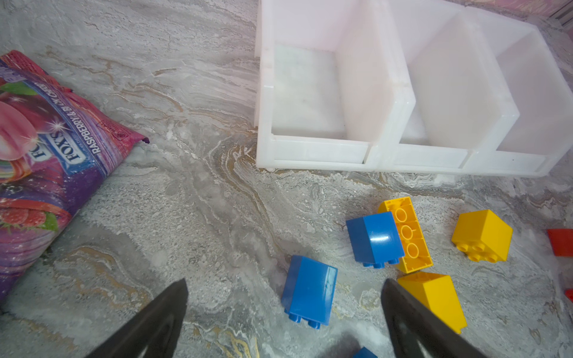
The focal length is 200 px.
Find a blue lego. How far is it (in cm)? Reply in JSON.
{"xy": [311, 277], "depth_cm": 15.8}
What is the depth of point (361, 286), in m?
0.195
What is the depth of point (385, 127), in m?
0.179
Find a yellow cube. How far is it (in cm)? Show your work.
Position in the image: (482, 234)
Opposite edges: (476, 261), (487, 209)
Size in the image = √((487 - 476)² + (261 - 209)²) = 53 px
Actual size ≈ 5.4 cm
Depth = focal length · actual size / size in the image = 200 · 5.4 / 53 = 20.4 cm
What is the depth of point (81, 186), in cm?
15.3
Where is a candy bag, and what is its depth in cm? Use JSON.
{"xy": [64, 146], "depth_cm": 14.8}
